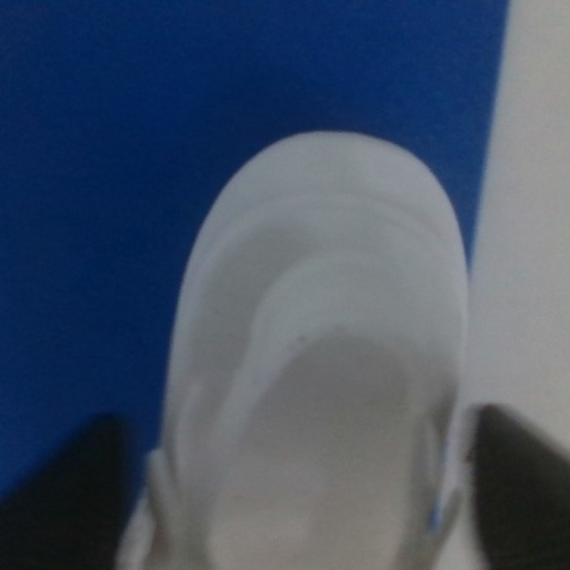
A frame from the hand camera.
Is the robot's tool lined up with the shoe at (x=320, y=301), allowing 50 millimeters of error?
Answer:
Yes.
